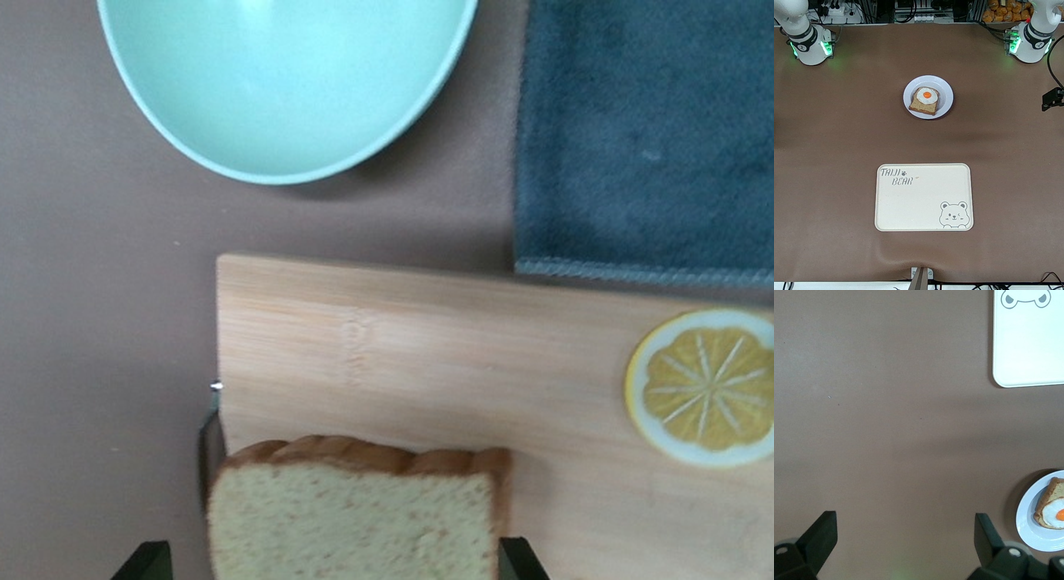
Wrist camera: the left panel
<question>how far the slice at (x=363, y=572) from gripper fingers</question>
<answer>About 9.5 cm from the slice at (x=363, y=572).</answer>
